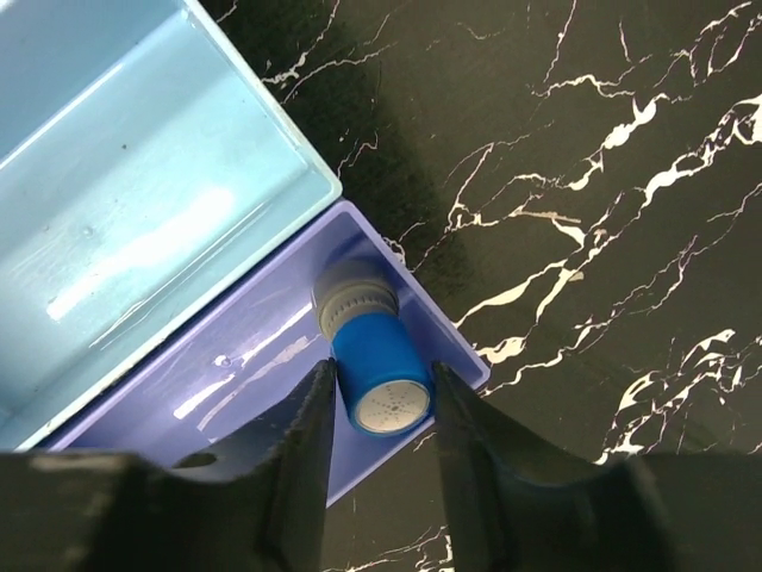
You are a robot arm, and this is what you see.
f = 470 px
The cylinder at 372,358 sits 0.022 metres from the gripper's fingertips.
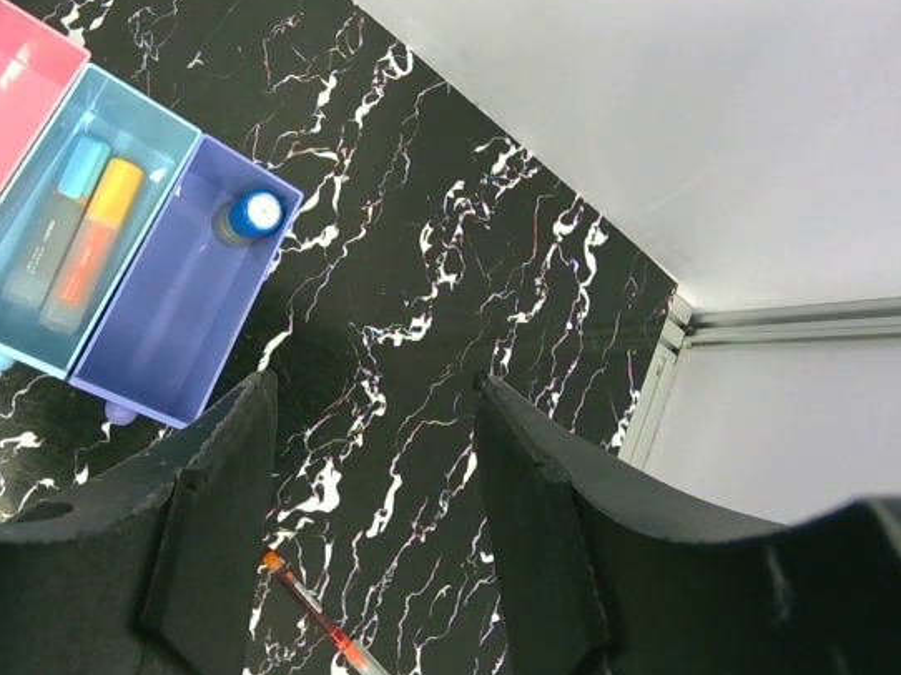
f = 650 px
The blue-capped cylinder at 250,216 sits 0.285 metres from the gripper's fingertips.
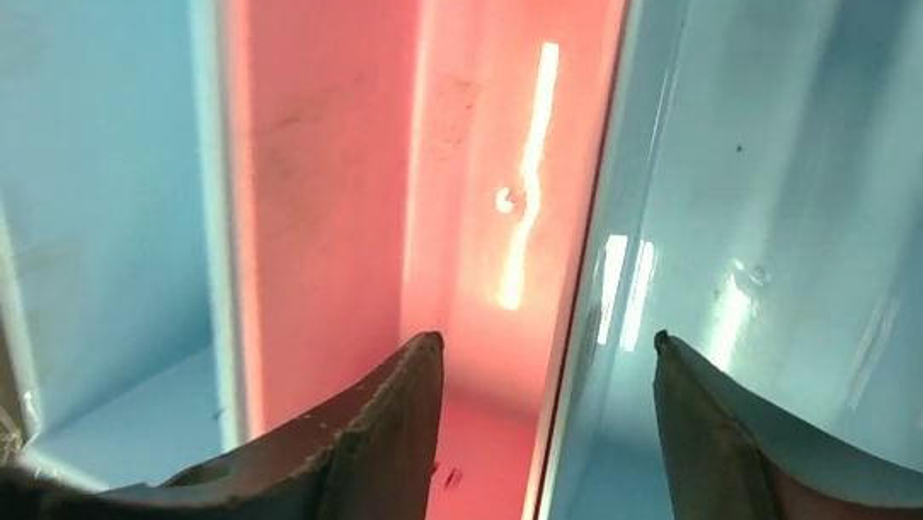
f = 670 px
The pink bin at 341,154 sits 0.066 metres from the gripper's fingertips.
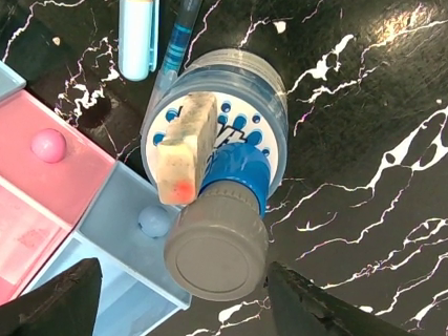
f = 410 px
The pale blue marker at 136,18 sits 0.129 metres from the gripper's fingertips.
